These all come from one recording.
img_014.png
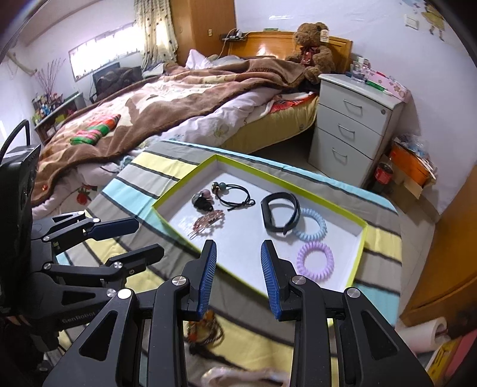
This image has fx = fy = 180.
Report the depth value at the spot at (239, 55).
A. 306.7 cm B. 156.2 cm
B
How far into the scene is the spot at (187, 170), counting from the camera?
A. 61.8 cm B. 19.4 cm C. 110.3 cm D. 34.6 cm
D
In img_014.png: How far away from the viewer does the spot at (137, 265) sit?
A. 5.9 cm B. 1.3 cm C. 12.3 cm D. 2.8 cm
C
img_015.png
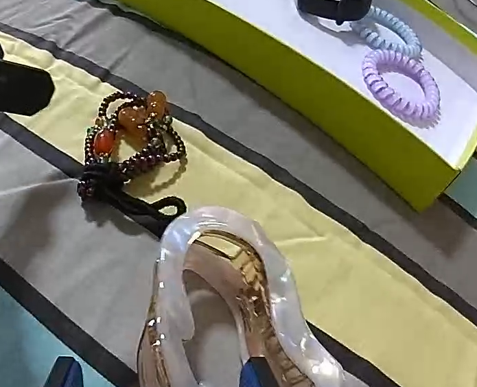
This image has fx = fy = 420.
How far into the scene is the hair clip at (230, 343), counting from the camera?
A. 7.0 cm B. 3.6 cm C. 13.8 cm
C
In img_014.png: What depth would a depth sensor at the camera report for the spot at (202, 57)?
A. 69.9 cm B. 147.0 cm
B
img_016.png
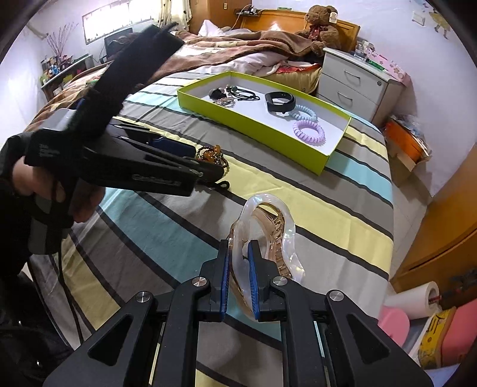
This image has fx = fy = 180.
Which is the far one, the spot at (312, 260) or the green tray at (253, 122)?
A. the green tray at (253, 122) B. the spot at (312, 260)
A
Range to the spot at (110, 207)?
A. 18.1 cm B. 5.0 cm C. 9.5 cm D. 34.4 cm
A
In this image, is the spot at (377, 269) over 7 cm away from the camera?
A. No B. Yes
B
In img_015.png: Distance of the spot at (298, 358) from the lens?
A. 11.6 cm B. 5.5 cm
A
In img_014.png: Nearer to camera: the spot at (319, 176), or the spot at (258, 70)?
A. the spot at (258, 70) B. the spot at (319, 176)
B
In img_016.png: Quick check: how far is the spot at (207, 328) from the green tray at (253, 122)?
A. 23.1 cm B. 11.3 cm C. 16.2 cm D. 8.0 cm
A
